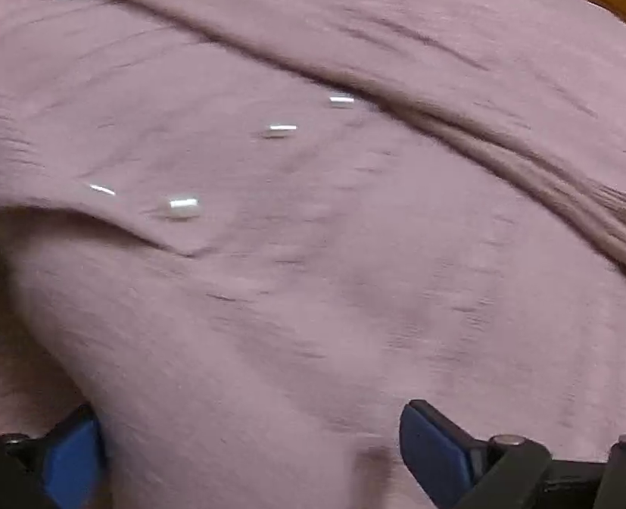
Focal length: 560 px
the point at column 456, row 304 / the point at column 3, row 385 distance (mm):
171
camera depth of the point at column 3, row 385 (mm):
149
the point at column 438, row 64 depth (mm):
393
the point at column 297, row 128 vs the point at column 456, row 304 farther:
point at column 297, row 128
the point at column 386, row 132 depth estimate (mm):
308
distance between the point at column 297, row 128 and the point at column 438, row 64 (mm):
172
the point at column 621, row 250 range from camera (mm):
286
